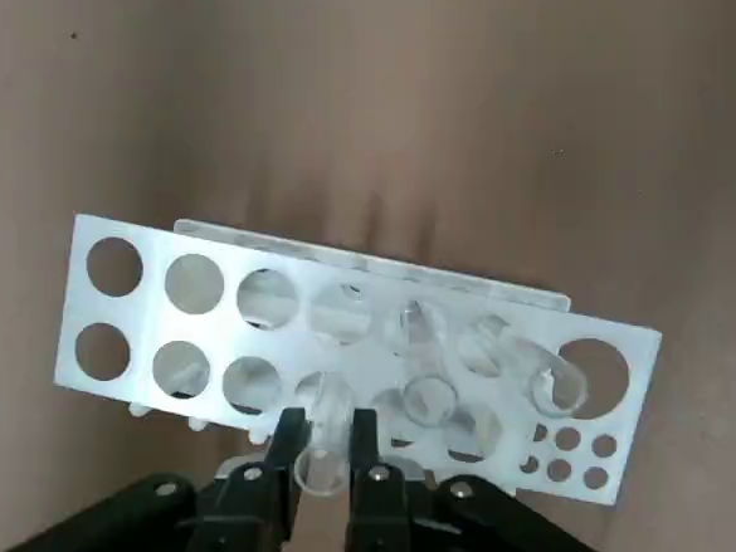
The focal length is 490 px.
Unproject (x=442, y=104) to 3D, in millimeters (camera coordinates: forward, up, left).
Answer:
(266, 93, -40)

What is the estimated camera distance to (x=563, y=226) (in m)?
0.27

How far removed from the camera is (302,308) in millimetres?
181

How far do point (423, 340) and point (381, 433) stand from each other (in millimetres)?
40

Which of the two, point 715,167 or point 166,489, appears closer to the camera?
point 166,489

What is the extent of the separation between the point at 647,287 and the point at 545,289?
0.06m

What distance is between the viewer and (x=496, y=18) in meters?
0.26

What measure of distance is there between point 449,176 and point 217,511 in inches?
8.51

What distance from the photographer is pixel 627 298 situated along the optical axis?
27.2 cm

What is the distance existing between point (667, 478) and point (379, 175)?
23.9cm

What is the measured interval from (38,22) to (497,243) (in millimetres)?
288

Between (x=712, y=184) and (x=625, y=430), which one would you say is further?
(x=712, y=184)

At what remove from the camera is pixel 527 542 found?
8.7cm

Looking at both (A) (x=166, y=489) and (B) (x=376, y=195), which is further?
(B) (x=376, y=195)

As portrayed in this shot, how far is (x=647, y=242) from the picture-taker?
26.8 cm

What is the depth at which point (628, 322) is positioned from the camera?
273mm

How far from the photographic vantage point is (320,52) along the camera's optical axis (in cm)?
26.6

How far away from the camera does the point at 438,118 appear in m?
0.27

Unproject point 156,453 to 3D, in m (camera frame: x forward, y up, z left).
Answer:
(0.293, -0.108, 0.129)

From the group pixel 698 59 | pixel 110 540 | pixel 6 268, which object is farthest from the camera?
pixel 6 268

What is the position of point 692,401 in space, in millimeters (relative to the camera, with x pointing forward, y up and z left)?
(276, -71, -182)

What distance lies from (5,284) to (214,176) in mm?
146

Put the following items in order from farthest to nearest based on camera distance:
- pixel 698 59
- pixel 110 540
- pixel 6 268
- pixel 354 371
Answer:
pixel 6 268, pixel 698 59, pixel 354 371, pixel 110 540
